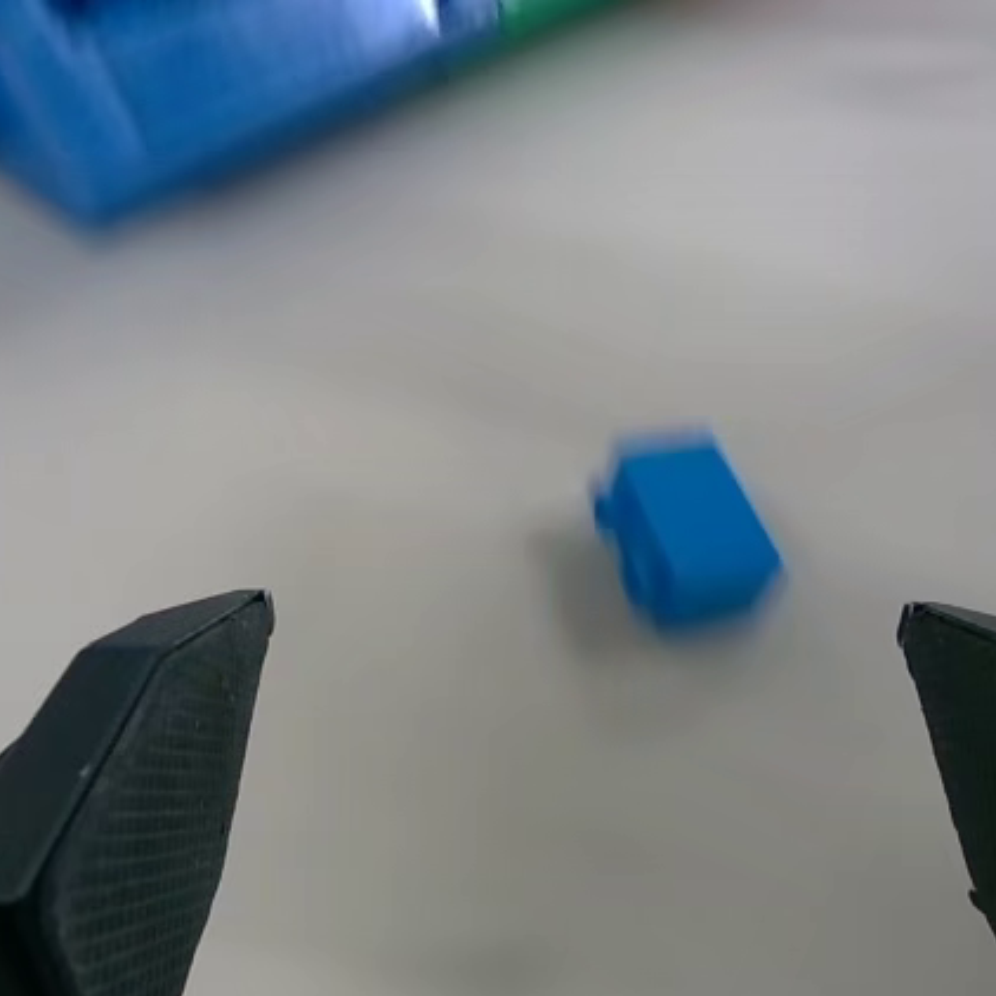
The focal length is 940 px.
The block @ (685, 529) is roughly 2.5 cm across.
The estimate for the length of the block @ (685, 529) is 3.5 cm.
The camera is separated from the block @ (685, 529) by 15.5 cm.
